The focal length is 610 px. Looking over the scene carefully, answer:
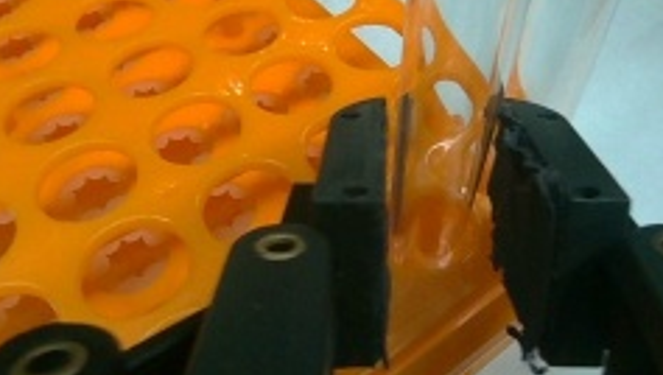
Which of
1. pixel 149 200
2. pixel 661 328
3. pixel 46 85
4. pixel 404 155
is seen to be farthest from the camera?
pixel 46 85

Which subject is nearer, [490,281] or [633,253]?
[633,253]

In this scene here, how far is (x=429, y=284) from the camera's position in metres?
0.096

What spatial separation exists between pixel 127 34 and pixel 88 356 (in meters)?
0.101

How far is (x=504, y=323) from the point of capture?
9.2cm

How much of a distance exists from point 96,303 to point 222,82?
53mm

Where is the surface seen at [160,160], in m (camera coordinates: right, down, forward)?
(-0.033, -0.005, 0.121)

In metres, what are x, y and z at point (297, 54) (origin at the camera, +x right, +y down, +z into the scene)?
(-0.007, -0.030, 0.138)

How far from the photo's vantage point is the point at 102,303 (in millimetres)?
103

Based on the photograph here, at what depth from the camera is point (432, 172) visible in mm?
82

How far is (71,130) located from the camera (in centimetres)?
13.1

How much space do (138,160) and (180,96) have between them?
0.060ft

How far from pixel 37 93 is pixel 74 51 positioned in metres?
0.013

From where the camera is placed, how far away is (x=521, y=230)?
0.076 meters

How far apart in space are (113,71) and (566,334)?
11.1 cm

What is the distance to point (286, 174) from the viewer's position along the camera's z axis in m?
0.119

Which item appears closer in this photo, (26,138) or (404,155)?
(404,155)

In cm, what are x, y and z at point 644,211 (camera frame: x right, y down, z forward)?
(8.9, 0.7, 16.6)

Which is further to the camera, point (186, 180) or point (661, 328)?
point (186, 180)

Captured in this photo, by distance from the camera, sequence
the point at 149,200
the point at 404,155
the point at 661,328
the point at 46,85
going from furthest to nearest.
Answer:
the point at 46,85, the point at 149,200, the point at 404,155, the point at 661,328

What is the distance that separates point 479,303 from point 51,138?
9.3 centimetres

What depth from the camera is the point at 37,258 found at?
11.0cm

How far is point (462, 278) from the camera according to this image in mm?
96
